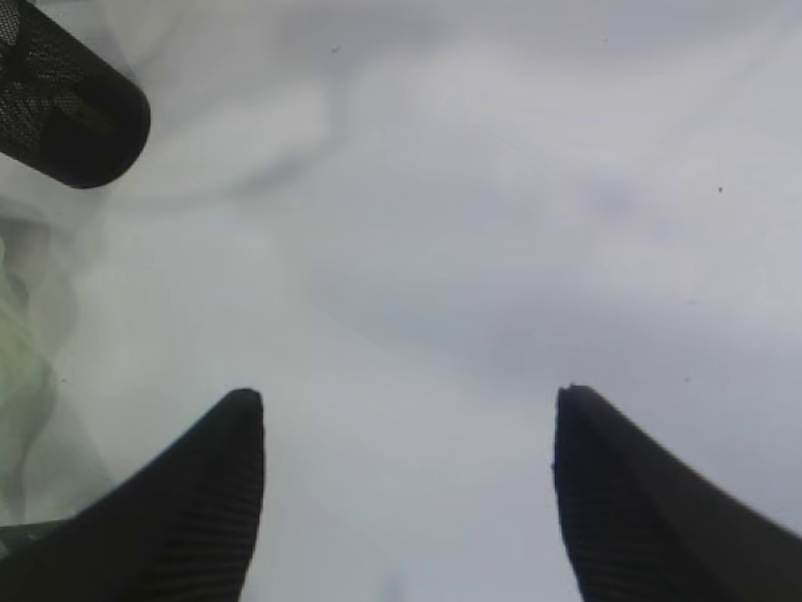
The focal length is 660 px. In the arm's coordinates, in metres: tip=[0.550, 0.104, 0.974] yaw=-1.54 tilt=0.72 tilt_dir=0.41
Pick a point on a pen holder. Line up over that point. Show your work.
Pen holder: at (53, 102)
Going straight down, the gripper lands at: (537, 448)
Gap right in the picture ≈ -0.249 m
Gap up in the picture ≈ 0.185 m
Picture right, in the arm's axes = (cos(yaw), sin(yaw)) = (cos(-1.54), sin(-1.54)) = (0.031, -1.000)
Picture up, in the arm's axes = (-sin(yaw), cos(yaw)) = (1.000, 0.031)
Move = gap right * picture right + gap up * picture up = -0.249 * (0.031, -1.000) + 0.185 * (1.000, 0.031) = (0.177, 0.255) m
Target = tip + move = (0.550, 0.104) + (0.177, 0.255) = (0.727, 0.359) m
Distance to move = sqrt(0.177^2 + 0.255^2) = 0.310 m
Already lined up (within 0.02 m)? 0.310 >= 0.02, so no
